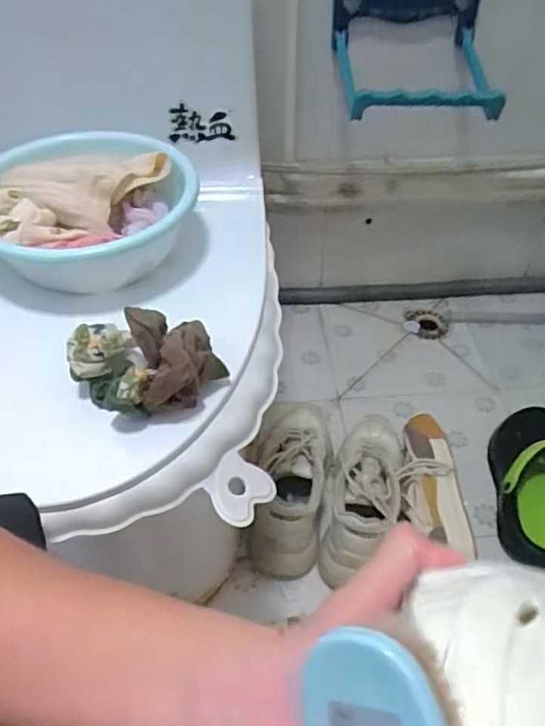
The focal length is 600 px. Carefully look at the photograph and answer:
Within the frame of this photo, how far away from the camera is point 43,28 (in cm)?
87.7

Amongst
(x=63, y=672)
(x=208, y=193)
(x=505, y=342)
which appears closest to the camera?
(x=63, y=672)

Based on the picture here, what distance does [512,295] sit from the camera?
4.129ft

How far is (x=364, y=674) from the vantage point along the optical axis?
181 millimetres

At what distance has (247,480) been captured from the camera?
507 millimetres

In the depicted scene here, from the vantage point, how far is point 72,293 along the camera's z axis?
2.024 ft

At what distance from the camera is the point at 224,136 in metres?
0.797

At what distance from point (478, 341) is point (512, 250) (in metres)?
0.203

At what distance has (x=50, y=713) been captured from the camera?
0.761ft

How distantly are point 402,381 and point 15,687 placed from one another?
951mm

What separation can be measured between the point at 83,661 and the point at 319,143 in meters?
1.073

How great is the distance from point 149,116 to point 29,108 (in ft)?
0.669

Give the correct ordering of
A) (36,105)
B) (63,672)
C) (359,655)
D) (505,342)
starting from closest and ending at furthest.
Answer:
(359,655) → (63,672) → (36,105) → (505,342)

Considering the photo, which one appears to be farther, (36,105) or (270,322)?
(36,105)

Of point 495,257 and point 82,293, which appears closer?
point 82,293

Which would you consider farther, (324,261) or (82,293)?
(324,261)

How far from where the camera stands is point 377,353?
1.177 metres

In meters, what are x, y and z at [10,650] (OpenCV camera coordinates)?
(-0.107, 0.117, 0.238)

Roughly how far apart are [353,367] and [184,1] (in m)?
0.658

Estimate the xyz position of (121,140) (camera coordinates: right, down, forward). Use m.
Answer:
(-0.168, -0.245, 0.675)

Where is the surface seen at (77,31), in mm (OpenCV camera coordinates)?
(-277, -469, 873)

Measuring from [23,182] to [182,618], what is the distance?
0.502 meters

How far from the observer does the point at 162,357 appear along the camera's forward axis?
0.465 meters
